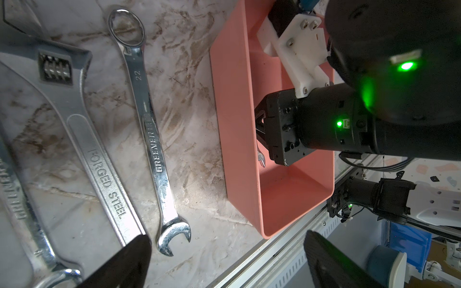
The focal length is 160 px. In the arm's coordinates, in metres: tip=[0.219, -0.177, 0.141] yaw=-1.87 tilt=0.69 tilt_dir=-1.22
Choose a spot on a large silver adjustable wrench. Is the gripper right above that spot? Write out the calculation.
Large silver adjustable wrench: at (51, 64)
Going straight down, the gripper lands at: (171, 185)
Error right in the picture ≈ -0.095 m
Error up in the picture ≈ 0.113 m
Picture right, in the arm's axes = (cos(yaw), sin(yaw)) = (cos(-1.87), sin(-1.87)) = (-0.295, -0.956)
Picture up, in the arm's axes = (-sin(yaw), cos(yaw)) = (0.956, -0.295)
Move = error right × picture right + error up × picture up = -0.095 × (-0.295, -0.956) + 0.113 × (0.956, -0.295) = (0.136, 0.057) m
Target = tip + move = (0.219, -0.177) + (0.136, 0.057) = (0.355, -0.120) m
Length of the move = √(0.136² + 0.057²) = 0.147 m
Lined up (within 0.02 m)? 0.147 ≥ 0.02, so no
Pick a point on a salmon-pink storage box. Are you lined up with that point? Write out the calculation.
Salmon-pink storage box: at (285, 188)
Going straight down, the gripper lands at: (171, 185)
Error right in the picture ≈ 0.183 m
Error up in the picture ≈ -0.028 m
Picture right, in the arm's axes = (cos(yaw), sin(yaw)) = (cos(-1.87), sin(-1.87)) = (-0.295, -0.956)
Picture up, in the arm's axes = (-sin(yaw), cos(yaw)) = (0.956, -0.295)
Move = error right × picture right + error up × picture up = 0.183 × (-0.295, -0.956) + (-0.028) × (0.956, -0.295) = (-0.081, -0.167) m
Target = tip + move = (0.219, -0.177) + (-0.081, -0.167) = (0.138, -0.344) m
Length of the move = √((-0.081)² + (-0.167)²) = 0.186 m
Lined up (within 0.02 m)? 0.186 ≥ 0.02, so no
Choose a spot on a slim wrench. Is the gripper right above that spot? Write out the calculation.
Slim wrench: at (173, 225)
Going straight down, the gripper lands at: (171, 185)
Error right in the picture ≈ 0.001 m
Error up in the picture ≈ -0.047 m
Picture right, in the arm's axes = (cos(yaw), sin(yaw)) = (cos(-1.87), sin(-1.87)) = (-0.295, -0.956)
Picture up, in the arm's axes = (-sin(yaw), cos(yaw)) = (0.956, -0.295)
Move = error right × picture right + error up × picture up = 0.001 × (-0.295, -0.956) + (-0.047) × (0.956, -0.295) = (-0.045, 0.013) m
Target = tip + move = (0.219, -0.177) + (-0.045, 0.013) = (0.174, -0.164) m
Length of the move = √((-0.045)² + 0.013²) = 0.047 m
Lined up (within 0.02 m)? 0.047 ≥ 0.02, so no
